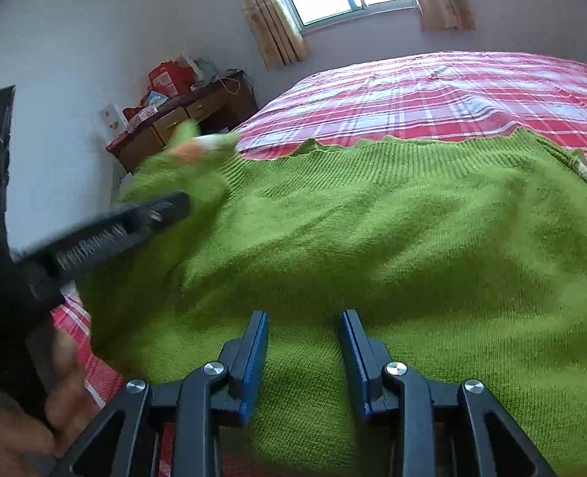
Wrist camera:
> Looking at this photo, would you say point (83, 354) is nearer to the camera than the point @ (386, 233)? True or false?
false
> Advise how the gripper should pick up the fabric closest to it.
Pinch a raised fold or an edge between the jaws and lift slowly so the cloth doesn't slip or snag.
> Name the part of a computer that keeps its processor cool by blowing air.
The fan
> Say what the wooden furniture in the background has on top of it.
A red object and some clutter
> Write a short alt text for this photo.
A black gripper reaches toward a rumpled green cloth spread on a bed with a plaid cover.
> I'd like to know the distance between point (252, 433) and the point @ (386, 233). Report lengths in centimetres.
11.0cm
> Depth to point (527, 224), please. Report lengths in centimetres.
10.0cm
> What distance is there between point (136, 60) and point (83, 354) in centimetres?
234.9cm
